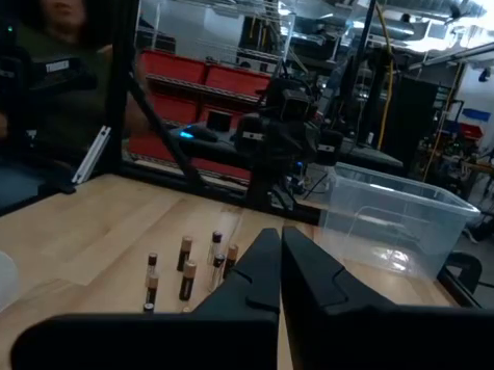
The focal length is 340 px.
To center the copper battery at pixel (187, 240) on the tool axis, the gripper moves 3.2 inches left and 6.8 inches down.
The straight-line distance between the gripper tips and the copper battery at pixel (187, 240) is 14.2 inches.
